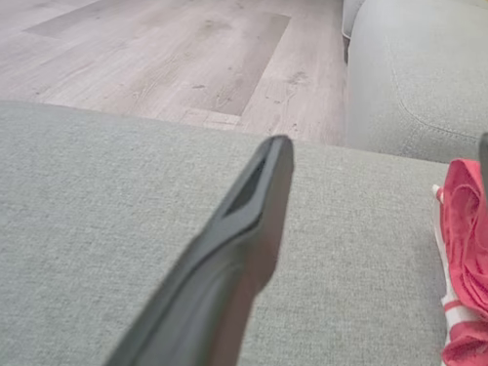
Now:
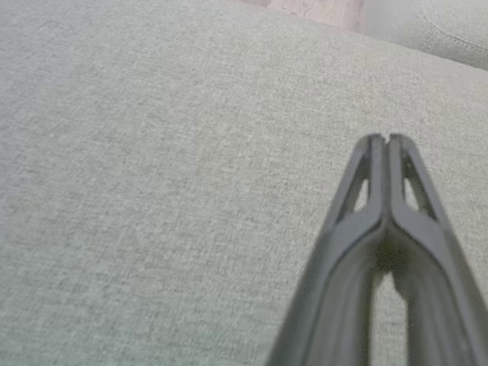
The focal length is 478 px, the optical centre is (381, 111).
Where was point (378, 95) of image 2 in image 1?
[359, 236]
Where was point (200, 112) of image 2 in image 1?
hidden
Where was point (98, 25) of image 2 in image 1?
[54, 198]
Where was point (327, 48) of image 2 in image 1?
[303, 181]
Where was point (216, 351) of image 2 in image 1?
out of view
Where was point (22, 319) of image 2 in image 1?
out of view
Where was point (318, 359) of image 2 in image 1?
on the gripper
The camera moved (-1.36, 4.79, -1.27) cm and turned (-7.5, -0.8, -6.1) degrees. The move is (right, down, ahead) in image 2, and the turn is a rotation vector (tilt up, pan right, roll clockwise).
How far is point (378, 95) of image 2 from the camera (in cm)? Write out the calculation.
Match in image 1: (359, 236)
Lens distortion: small
Without the rotation = (359, 236) rotated by (7.5, 0.8, 6.1) degrees = (357, 168)
Parallax in y = 168 - 95 = 73 px
Pixels from centre = 168 - 111 = 57 px
Depth = (focal length · move down - pixels from centre · move ahead) / parallax = (478 · 4.79 - 57 · (-1.27)) / 73 = (2289.62 - (-72.39)) / 73 = 2362.01 / 73 = 32.4 cm
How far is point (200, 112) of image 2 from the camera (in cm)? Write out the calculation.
Match in image 1: hidden, so can't triangulate
Estimated depth ≈ 24.5 cm
